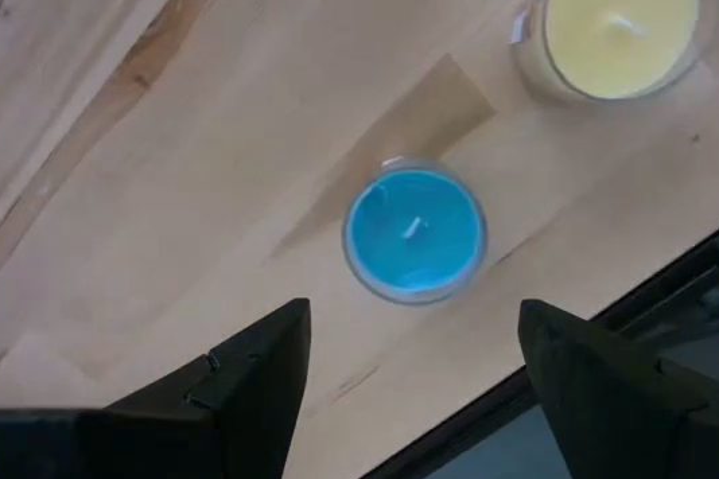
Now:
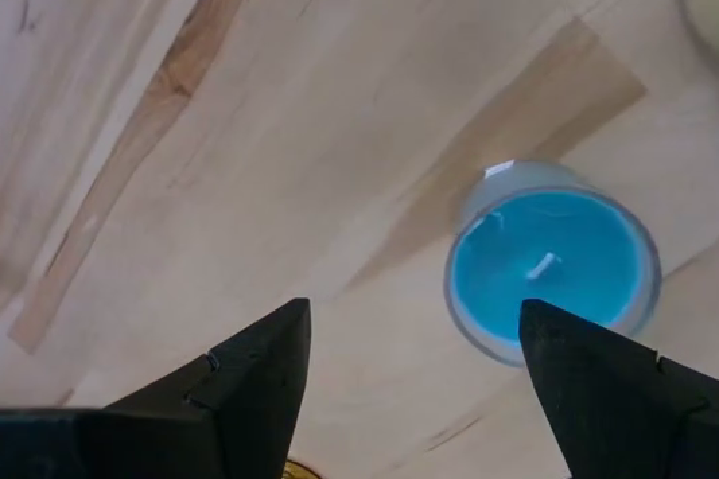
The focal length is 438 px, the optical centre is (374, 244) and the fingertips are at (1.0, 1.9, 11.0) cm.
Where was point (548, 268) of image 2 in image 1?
[417, 230]
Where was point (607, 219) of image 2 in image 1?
[456, 195]
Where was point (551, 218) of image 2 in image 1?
[418, 192]
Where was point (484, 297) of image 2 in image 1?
[374, 252]
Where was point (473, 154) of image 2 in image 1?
[373, 149]
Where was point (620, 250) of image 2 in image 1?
[464, 218]
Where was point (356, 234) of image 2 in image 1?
[276, 213]
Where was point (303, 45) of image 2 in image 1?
[247, 53]
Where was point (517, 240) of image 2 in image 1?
[396, 208]
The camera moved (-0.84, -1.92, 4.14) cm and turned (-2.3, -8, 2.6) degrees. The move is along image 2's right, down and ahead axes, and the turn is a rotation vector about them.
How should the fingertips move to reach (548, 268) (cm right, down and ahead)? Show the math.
Same point in image 1: (417, 230)
Lens distortion: small
Without the rotation = (417, 230) rotated by (2.3, 8, -2.6) degrees = (479, 208)
Shift in x = 479 − 548 = -69 px
Pixels from centre = 479 − 374 = 105 px
Depth = (focal length × move right − pixels from centre × move ahead) ÷ shift = (438 × (-0.84) − 105 × 4.14) ÷ (-69) = (-367.92 − 434.7) ÷ (-69) = -802.62 ÷ (-69) = 11.6 cm
Right of the camera = (x − centre x) × depth ÷ focal length = (548 − 374) × 11.6 ÷ 438 = 4.6 cm
Down from the camera = (y − centre y) × depth ÷ focal length = (268 − 244) × 11.6 ÷ 438 = 0.6 cm
From the fingertips = (right, down, depth) − fingertips = (4.6, 0.6, 11.6) − (1.0, 1.9, 11.0) = (3.6, -1.3, 0.6) cm
Between the fingers? maybe
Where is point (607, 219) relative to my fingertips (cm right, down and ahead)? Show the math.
Same point in image 1: (456, 195)
Lens distortion: small
Without the rotation = (456, 195) rotated by (2.3, 8, -2.6) degrees = (519, 170)
Shift in x = 519 − 607 = -88 px
Pixels from centre = 519 − 374 = 145 px
Depth = (focal length × move right − pixels from centre × move ahead) ÷ shift = (438 × (-0.84) − 145 × 4.14) ÷ (-88) = (-367.92 − 600.3) ÷ (-88) = -968.22 ÷ (-88) = 11.0 cm
Right of the camera = (x − centre x) × depth ÷ focal length = (607 − 374) × 11.0 ÷ 438 = 5.9 cm
Down from the camera = (y − centre y) × depth ÷ focal length = (219 − 244) × 11.0 ÷ 438 = -0.6 cm
From the fingertips = (right, down, depth) − fingertips = (5.9, -0.6, 11.0) − (1.0, 1.9, 11.0) = (4.9, -2.5, 0.0) cm
Between the fingers? no
